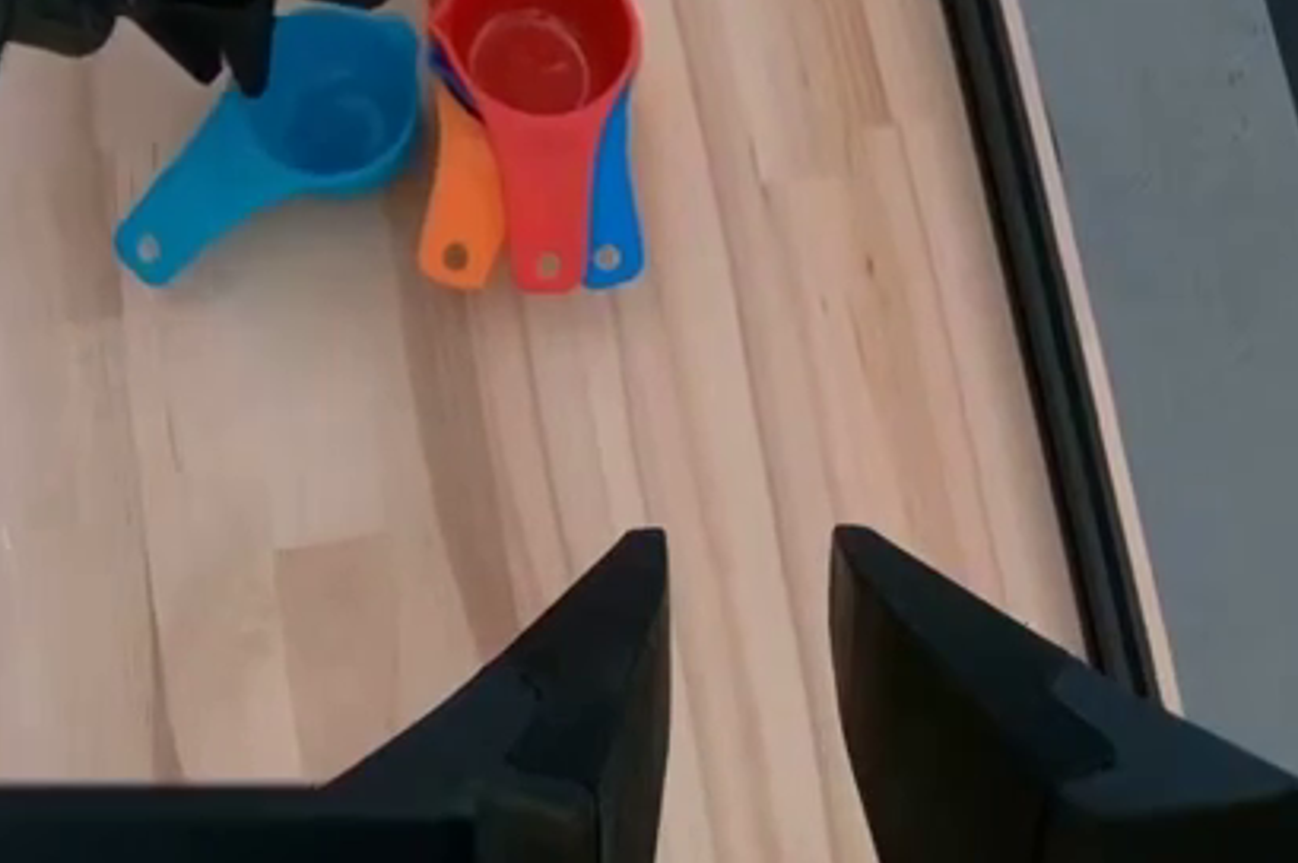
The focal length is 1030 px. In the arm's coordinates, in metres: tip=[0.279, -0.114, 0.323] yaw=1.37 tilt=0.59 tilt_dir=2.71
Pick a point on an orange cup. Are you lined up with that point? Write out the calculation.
Orange cup: pixel (461, 217)
Going straight down, the gripper lands at: (564, 599)
Error right in the image ≈ -0.047 m
Error up in the image ≈ 0.145 m
Image right, in the arm's axes = (cos(yaw), sin(yaw)) = (cos(1.37), sin(1.37)) = (0.199, 0.980)
Image up, in the arm's axes = (-sin(yaw), cos(yaw)) = (-0.980, 0.199)
Move = error right × image right + error up × image up = -0.047 × (0.199, 0.980) + 0.145 × (-0.980, 0.199) = (-0.151, -0.017) m
Target = tip + move = (0.279, -0.114) + (-0.151, -0.017) = (0.128, -0.131) m
Length of the move = √((-0.151)² + (-0.017)²) = 0.152 m
Lined up (within 0.02 m)? 0.152 ≥ 0.02, so no
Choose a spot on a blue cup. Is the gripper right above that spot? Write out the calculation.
Blue cup: pixel (610, 242)
Going straight down, the gripper lands at: (564, 599)
Error right in the image ≈ 0.012 m
Error up in the image ≈ 0.138 m
Image right, in the arm's axes = (cos(yaw), sin(yaw)) = (cos(1.37), sin(1.37)) = (0.199, 0.980)
Image up, in the arm's axes = (-sin(yaw), cos(yaw)) = (-0.980, 0.199)
Move = error right × image right + error up × image up = 0.012 × (0.199, 0.980) + 0.138 × (-0.980, 0.199) = (-0.133, 0.039) m
Target = tip + move = (0.279, -0.114) + (-0.133, 0.039) = (0.146, -0.075) m
Length of the move = √((-0.133)² + 0.039²) = 0.139 m
Lined up (within 0.02 m)? 0.139 ≥ 0.02, so no
